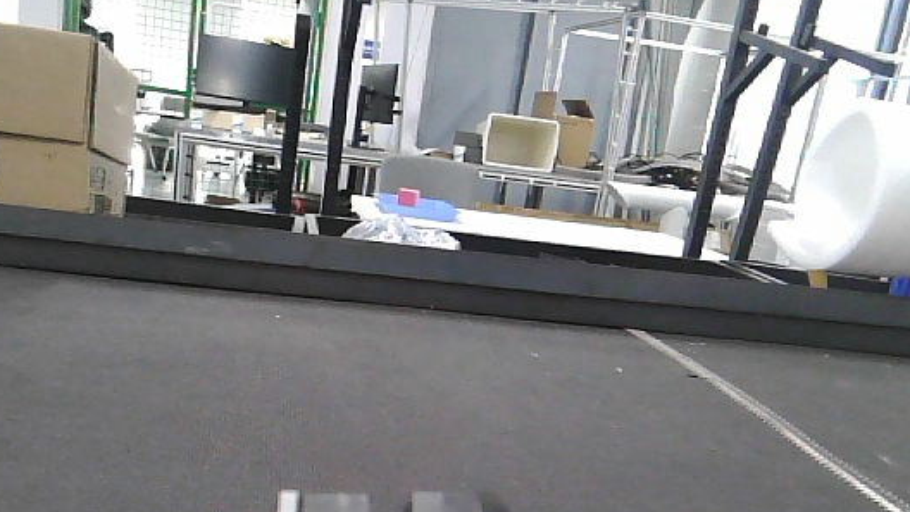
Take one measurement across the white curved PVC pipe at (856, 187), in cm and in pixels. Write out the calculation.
True size: about 32.0 cm
Edge pixels: (854, 272), (860, 100)
Size in the image = sqrt((860 - 854)^2 + (272 - 100)^2) = 172 px
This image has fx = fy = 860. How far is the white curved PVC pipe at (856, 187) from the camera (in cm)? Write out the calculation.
Depth = focal length * true size / size in the image = 860 * 32.0 / 172 = 160.0 cm
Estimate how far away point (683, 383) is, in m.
0.924
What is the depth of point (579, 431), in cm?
73.9
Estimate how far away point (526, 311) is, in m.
1.127
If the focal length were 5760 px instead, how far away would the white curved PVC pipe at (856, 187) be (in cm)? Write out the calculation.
Depth = focal length * true size / size in the image = 5760 * 32.0 / 172 = 1071.6 cm
